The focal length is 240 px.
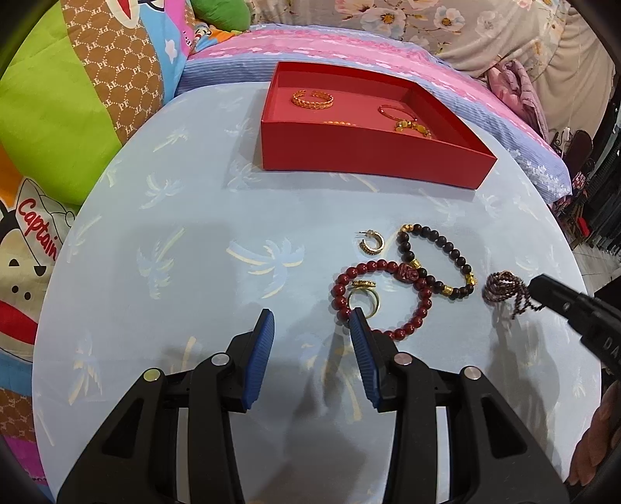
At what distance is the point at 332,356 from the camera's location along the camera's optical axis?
123mm

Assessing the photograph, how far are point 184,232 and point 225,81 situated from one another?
1.285ft

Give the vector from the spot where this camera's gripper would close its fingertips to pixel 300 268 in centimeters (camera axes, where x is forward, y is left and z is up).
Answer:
(2.0, 0.6, 2.4)

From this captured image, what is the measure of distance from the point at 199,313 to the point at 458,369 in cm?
16.8

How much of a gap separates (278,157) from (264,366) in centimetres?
15.7

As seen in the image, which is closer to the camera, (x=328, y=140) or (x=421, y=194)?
(x=328, y=140)

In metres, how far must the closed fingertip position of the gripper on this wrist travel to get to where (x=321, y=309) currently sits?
0.010

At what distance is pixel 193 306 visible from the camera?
0.129m

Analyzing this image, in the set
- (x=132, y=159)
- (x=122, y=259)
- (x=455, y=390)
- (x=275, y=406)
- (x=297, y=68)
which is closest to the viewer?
(x=455, y=390)

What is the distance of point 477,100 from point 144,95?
30.11 inches

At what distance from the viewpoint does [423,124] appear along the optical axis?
29.9 centimetres

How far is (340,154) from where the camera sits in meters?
0.186

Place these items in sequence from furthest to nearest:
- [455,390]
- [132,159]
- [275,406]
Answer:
[132,159], [275,406], [455,390]

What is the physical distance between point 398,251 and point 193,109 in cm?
32.5

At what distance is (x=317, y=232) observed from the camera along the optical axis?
0.549 feet

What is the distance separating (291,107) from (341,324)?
27.6 cm

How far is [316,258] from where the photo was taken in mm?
156

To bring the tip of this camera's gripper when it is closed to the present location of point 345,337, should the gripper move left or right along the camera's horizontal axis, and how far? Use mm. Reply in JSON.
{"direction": "right", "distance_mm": 20}

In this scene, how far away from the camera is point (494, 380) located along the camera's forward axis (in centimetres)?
11.5

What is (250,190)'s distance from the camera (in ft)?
0.602

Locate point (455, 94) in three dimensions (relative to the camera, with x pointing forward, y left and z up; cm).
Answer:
(40.0, -34.7, 37.8)

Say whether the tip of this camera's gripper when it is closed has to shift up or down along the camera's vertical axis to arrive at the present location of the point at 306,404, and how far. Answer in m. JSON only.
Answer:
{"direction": "down", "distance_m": 0.046}

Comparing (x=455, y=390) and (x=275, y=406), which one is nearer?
(x=455, y=390)

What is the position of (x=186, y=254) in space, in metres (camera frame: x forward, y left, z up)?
(0.147, 0.085, -0.001)

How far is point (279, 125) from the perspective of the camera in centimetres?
15.8

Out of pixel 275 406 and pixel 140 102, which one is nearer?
pixel 275 406

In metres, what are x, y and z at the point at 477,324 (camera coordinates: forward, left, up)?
(0.139, -0.123, -0.053)
